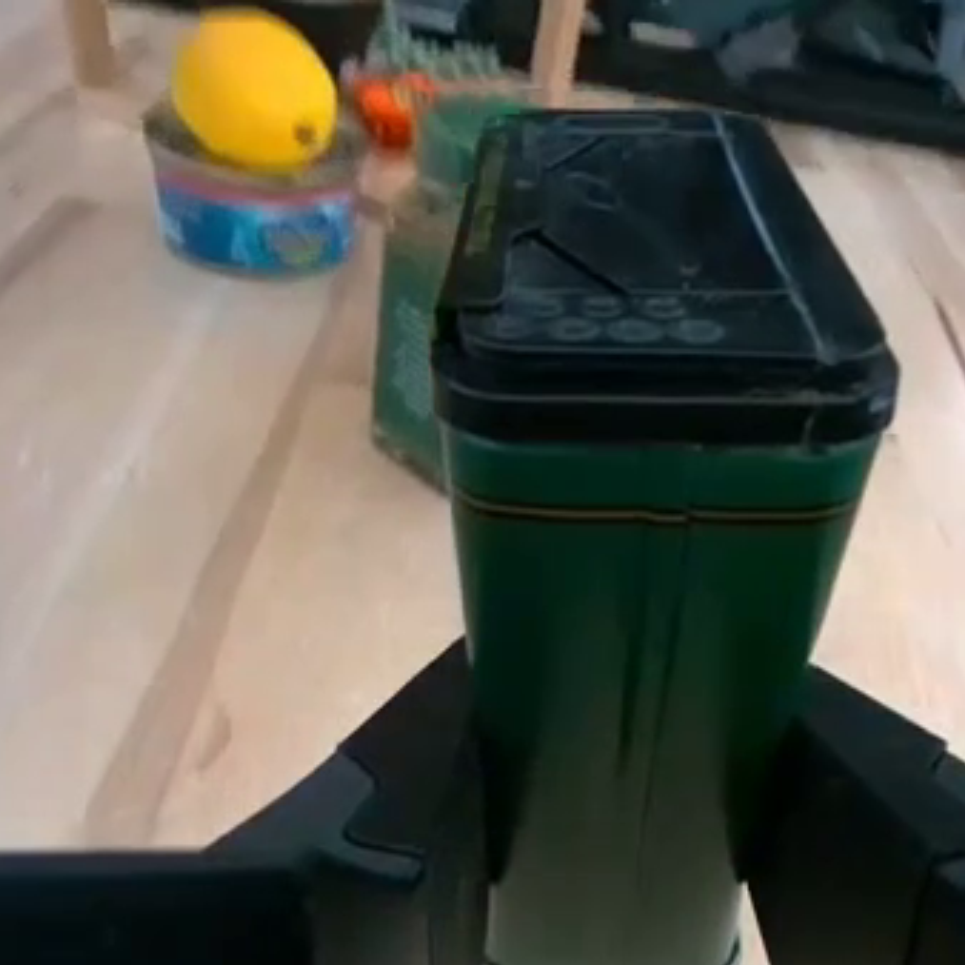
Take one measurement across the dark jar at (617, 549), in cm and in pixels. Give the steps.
Physical span ≈ 2.9 cm
Endpoints: (455, 549), (843, 549)
Span in pixels = 843 - 455 = 388 px
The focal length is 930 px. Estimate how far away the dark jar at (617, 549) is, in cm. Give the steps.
Depth = focal length · physical span / span in pixels = 930 · 2.9 / 388 = 7.0 cm
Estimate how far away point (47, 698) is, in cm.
21.1
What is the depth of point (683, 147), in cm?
8.7
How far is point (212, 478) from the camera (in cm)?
27.4
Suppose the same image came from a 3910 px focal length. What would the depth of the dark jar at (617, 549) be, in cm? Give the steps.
Depth = focal length · physical span / span in pixels = 3910 · 2.9 / 388 = 29.2 cm
